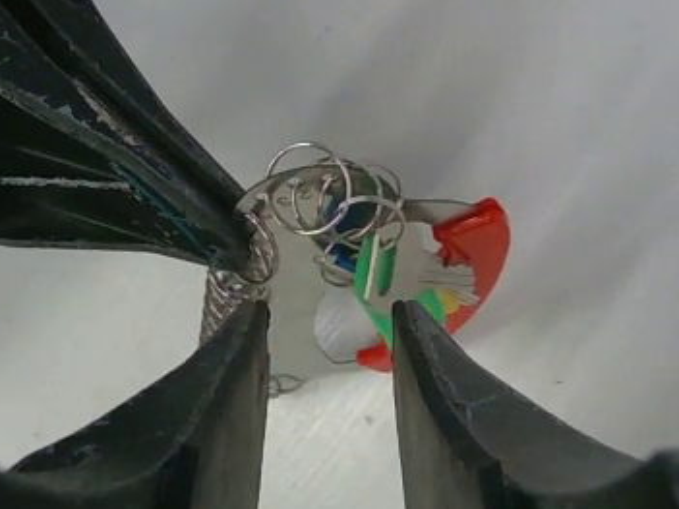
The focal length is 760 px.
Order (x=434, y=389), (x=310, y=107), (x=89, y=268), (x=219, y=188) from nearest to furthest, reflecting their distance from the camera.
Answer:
(x=434, y=389)
(x=219, y=188)
(x=310, y=107)
(x=89, y=268)

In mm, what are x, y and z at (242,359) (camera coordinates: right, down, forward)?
(-14, 16, 114)

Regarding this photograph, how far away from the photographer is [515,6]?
1.005ft

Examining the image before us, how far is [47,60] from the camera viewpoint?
0.173 meters

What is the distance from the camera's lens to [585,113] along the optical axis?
29.0cm

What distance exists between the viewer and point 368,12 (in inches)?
12.98

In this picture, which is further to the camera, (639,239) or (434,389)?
(639,239)

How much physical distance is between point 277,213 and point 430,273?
4.5 cm

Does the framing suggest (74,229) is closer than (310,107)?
Yes

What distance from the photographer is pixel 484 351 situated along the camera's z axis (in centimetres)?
29.1

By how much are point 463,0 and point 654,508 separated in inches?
12.02

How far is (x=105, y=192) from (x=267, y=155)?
14.6 cm

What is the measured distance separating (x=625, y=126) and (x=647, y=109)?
0.010 meters

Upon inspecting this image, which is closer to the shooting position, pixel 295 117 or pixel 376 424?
pixel 376 424

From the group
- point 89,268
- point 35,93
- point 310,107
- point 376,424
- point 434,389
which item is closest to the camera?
point 434,389

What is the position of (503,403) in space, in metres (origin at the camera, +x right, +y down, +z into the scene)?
(0.020, 0.018, 0.094)

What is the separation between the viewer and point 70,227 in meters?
0.208

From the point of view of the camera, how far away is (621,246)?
279 mm

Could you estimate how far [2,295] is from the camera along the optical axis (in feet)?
1.242

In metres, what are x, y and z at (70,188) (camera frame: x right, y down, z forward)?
(-0.070, -0.017, 0.195)

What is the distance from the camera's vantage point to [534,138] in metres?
0.296

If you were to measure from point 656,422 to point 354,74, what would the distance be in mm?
184

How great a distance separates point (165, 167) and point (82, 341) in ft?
0.652
